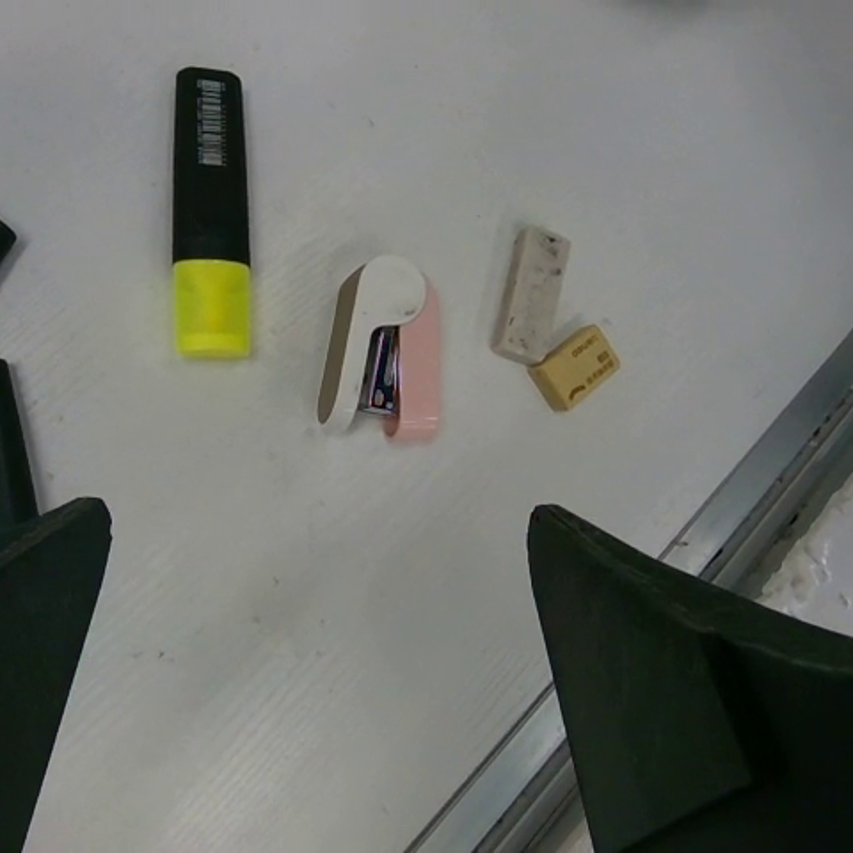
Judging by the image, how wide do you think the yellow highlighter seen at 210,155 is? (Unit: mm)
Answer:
approximately 26mm
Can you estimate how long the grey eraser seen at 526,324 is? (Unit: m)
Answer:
approximately 0.055m
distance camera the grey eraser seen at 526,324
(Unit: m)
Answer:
approximately 0.277m
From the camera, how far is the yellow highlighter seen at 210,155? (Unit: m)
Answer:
approximately 0.244m
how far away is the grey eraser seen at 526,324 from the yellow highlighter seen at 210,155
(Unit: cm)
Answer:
approximately 13.6cm
